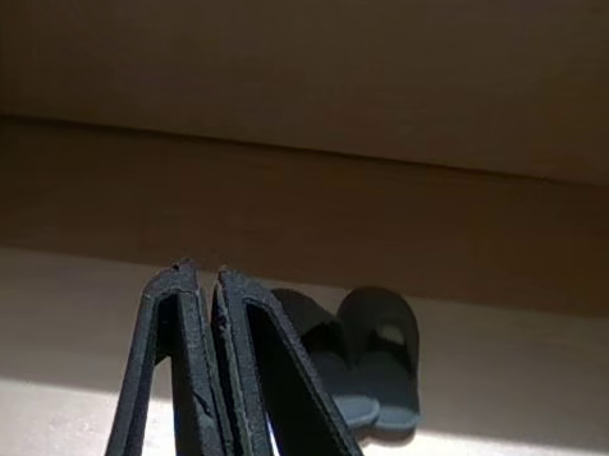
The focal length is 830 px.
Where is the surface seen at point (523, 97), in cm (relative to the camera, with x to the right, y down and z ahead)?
(35.6, -21.4, 151.4)

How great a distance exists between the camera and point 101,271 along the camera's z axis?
3.823 ft

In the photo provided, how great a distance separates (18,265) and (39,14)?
48.4cm

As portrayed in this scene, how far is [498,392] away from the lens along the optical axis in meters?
1.12

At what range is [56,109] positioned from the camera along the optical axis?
1.49 meters

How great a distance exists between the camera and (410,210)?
1445 mm

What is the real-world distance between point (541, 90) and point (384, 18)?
298 mm

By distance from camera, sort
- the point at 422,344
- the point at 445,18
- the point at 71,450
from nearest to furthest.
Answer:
the point at 71,450, the point at 422,344, the point at 445,18

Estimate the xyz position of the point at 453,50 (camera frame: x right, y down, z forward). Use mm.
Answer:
(233, -287, 1465)

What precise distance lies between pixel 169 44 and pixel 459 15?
47.2 centimetres

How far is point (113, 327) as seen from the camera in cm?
107.2

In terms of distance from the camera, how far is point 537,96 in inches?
59.67

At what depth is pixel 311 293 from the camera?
3.982 ft

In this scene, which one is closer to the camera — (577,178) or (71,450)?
(71,450)

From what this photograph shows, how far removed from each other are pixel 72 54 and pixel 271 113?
36.6 centimetres

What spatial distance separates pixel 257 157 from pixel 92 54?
1.121ft

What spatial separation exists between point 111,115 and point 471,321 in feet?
2.38

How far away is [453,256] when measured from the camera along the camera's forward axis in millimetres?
1359

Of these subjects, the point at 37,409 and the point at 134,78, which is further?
the point at 134,78

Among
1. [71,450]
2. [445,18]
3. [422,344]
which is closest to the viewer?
[71,450]

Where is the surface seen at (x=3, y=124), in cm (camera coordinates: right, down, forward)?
(-54.5, -19.1, 144.8)

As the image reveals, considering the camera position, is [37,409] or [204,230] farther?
[204,230]

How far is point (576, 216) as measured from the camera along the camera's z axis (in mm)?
1516
